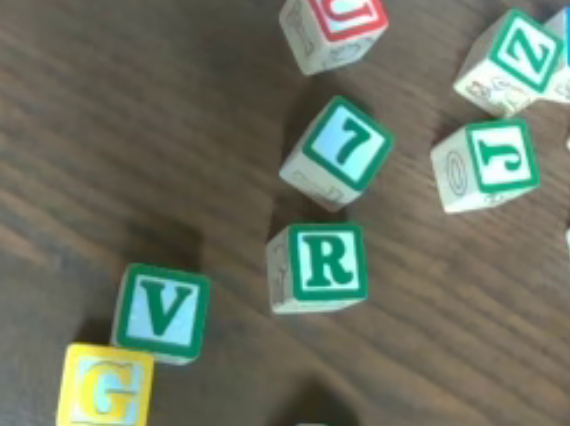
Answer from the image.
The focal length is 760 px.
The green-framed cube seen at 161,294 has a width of 32 millimeters.
